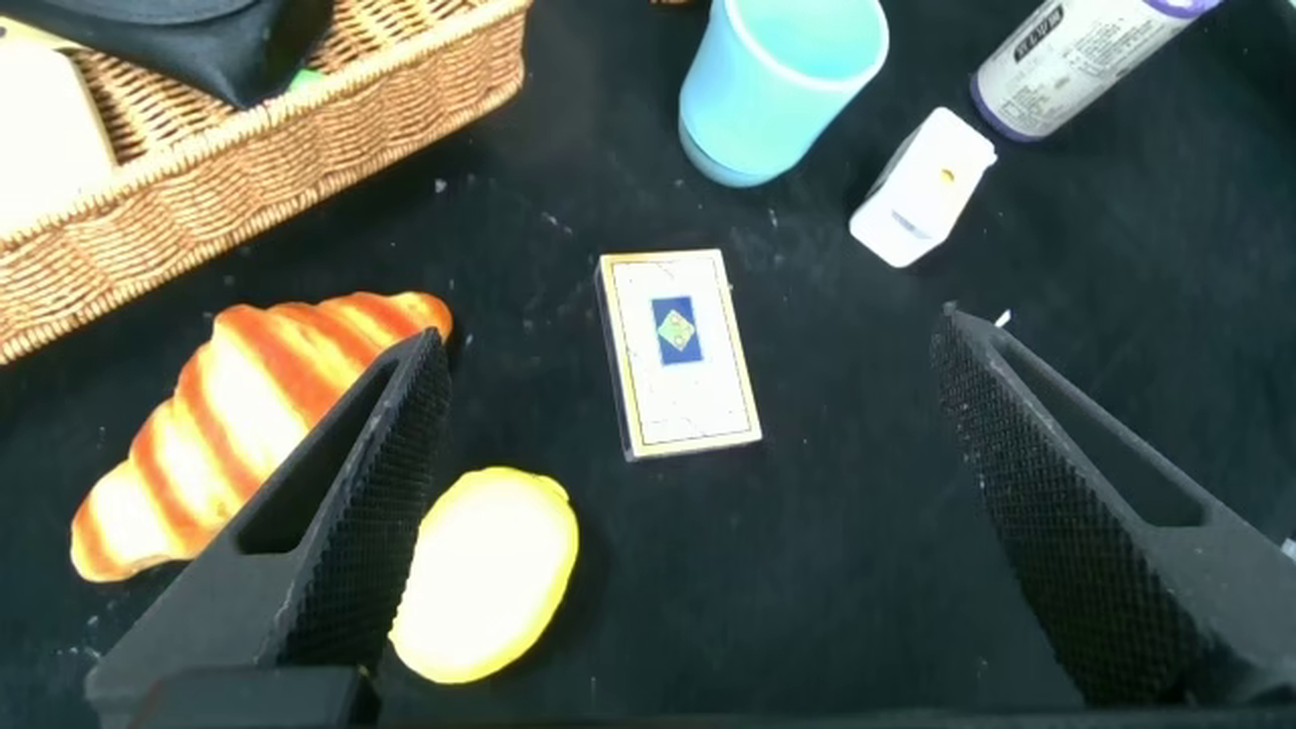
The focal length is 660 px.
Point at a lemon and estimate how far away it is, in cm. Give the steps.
Location: (482, 572)
Edges: (458, 683), (518, 471)
Apparent span = √((518 - 458)² + (683 - 471)²) = 220 px
Physical span ≈ 7.3 cm
Distance from the camera = focal length × physical span / apparent span = 660 × 7.3 / 220 = 21.9 cm
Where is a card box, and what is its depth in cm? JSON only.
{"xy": [679, 351], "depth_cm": 30.6}
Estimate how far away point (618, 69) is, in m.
0.372
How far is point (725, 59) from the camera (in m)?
0.289
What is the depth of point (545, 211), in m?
0.332
